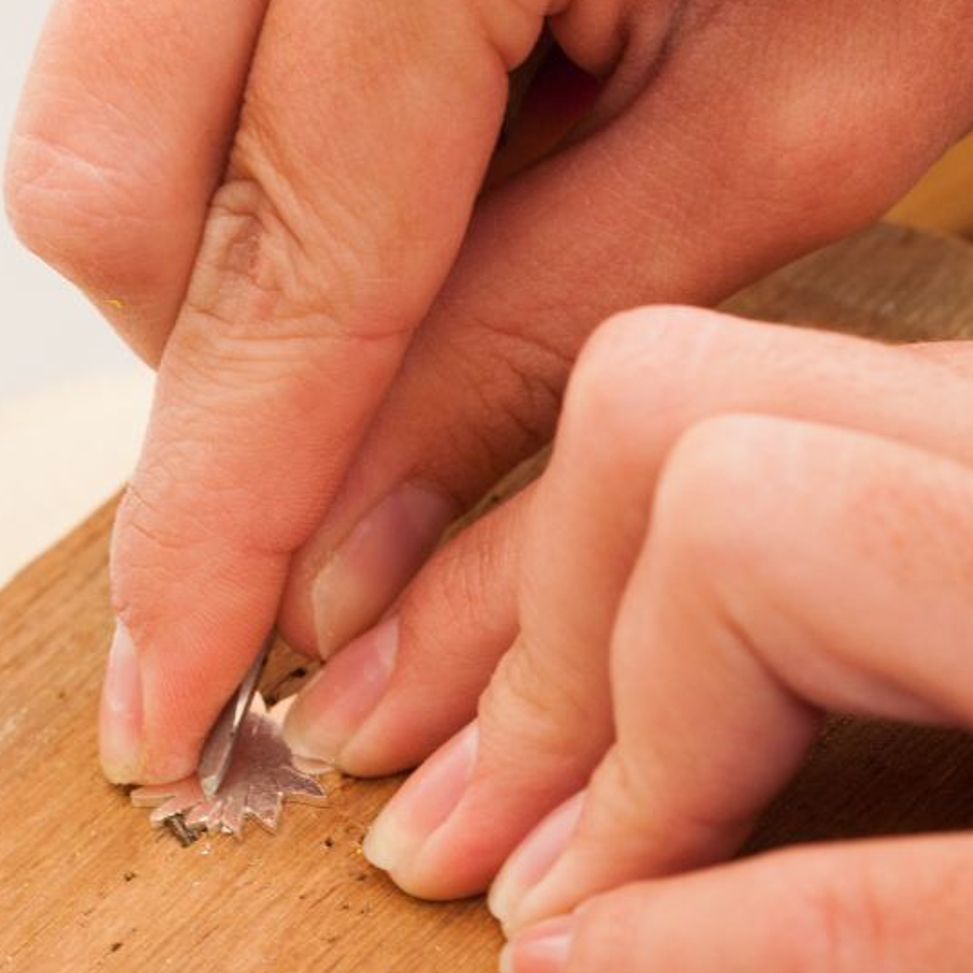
Operator: Which one is deeper in the image, pixel (151, 731) or pixel (576, 481)?
Robot: pixel (151, 731)
Operator: In this picture, how far from the camera is the small metal tool, in cm?
Robot: approximately 27.4 centimetres
Operator: Find the distance between pixel (901, 762) and the small metal tool located at (228, 727). Give it in cm.
Robot: approximately 6.0 centimetres
Operator: Give me the direct distance from pixel (151, 731) to pixel (183, 702). Give it in cm.
Robot: approximately 0.4 centimetres
Operator: Camera distance of pixel (901, 762), in cm?
Robot: approximately 26.1 centimetres
Operator: the depth at pixel (183, 702), in cm?
Robot: approximately 27.0 centimetres
